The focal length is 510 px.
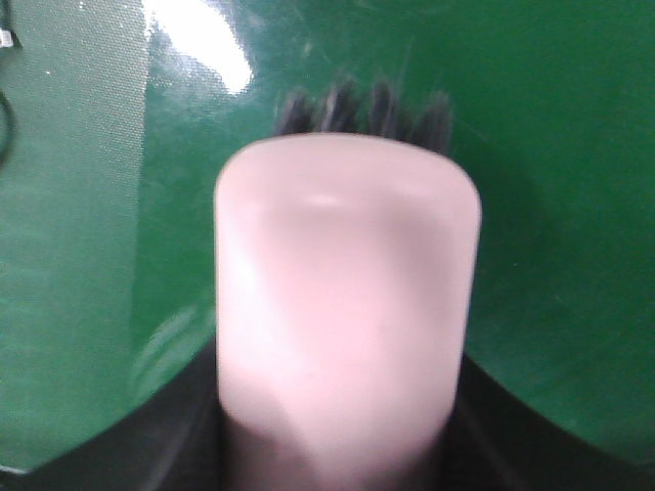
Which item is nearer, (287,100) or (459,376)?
(459,376)

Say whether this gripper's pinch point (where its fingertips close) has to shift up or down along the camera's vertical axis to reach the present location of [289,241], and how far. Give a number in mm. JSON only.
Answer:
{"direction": "up", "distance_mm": 28}

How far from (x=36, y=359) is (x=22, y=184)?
0.088m

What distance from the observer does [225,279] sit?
0.293 feet

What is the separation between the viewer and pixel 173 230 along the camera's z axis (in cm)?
22.2

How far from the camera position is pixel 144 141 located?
0.211 meters

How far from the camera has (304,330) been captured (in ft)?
0.275

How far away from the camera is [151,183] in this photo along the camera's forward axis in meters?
0.216

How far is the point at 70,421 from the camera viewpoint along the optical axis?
260mm

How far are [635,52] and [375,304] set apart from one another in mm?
166

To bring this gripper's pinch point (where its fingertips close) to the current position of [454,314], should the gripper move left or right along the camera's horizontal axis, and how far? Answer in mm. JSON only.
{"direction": "right", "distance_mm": 22}

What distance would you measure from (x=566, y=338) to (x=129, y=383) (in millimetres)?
205

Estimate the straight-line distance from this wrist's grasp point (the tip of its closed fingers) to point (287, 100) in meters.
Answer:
0.115

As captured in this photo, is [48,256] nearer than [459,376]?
No

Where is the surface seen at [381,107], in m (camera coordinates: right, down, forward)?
(0.020, -0.047, 0.194)

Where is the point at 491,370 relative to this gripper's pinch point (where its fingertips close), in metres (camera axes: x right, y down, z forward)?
(0.075, 0.034, 0.112)

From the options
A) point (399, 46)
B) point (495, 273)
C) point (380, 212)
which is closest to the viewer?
point (380, 212)

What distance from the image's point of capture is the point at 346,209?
80mm

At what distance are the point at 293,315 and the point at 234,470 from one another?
35 millimetres

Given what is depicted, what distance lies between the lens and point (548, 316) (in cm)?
22.1

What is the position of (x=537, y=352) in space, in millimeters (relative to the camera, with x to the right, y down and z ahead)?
(94, 55, 227)

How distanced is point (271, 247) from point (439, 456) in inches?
2.14

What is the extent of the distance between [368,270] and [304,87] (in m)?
0.134

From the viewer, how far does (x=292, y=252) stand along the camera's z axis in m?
0.081

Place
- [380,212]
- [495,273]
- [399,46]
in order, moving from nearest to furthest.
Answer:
[380,212]
[399,46]
[495,273]

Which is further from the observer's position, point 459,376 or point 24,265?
point 24,265

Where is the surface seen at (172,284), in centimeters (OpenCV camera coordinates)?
(-7.0, 2.5, 23.0)
